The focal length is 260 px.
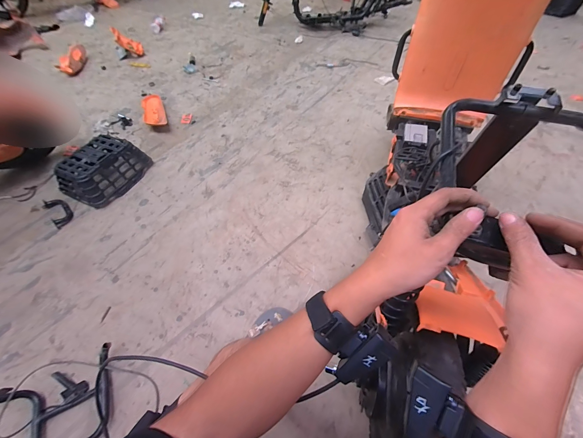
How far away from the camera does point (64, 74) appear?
1.518m

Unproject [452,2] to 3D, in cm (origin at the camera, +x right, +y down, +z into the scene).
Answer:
(41.4, -55.3, 65.7)

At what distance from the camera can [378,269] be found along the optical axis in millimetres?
254

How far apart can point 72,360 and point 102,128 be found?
40.85 inches

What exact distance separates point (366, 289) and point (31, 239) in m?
1.189

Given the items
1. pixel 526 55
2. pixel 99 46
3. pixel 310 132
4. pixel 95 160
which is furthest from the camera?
pixel 99 46

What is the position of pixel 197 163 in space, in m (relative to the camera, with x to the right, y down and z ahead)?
(-0.433, -0.254, 1.180)

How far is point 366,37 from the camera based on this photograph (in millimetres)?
1938

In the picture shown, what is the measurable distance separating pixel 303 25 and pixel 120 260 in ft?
6.843

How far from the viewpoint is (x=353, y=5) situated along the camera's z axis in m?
1.971

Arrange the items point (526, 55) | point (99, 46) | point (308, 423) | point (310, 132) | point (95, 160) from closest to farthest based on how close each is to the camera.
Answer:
point (308, 423)
point (526, 55)
point (95, 160)
point (310, 132)
point (99, 46)

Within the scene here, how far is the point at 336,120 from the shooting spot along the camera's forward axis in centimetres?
138.6

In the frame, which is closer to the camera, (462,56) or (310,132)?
(462,56)

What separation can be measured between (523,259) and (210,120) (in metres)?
1.434

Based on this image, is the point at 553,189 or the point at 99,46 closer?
the point at 553,189

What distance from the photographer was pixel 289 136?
51.21 inches

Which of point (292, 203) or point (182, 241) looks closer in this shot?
point (182, 241)

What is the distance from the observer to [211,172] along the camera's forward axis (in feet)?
3.795

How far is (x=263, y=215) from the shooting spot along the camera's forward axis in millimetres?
1034

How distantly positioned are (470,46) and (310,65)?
1.184 m

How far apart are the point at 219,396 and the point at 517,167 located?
4.951 ft

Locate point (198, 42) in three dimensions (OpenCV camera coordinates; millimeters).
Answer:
(-651, -1238, 1802)

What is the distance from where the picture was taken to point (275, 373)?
25.1 centimetres
